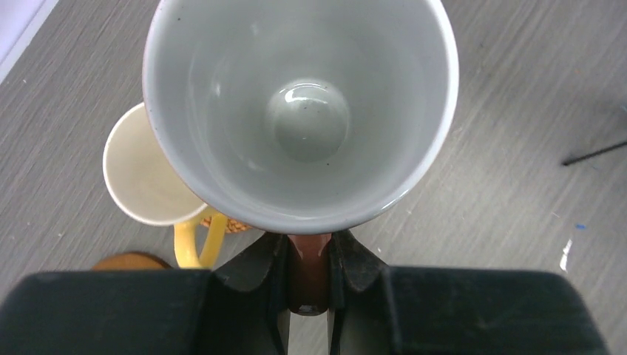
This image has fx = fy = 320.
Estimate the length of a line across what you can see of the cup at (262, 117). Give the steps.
True size: about 7.7 cm
Edges: (148, 117), (452, 117)
Size in the image = 452 - 148 = 304 px
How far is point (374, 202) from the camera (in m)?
0.08
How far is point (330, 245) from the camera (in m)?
0.10
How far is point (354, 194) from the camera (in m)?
0.10
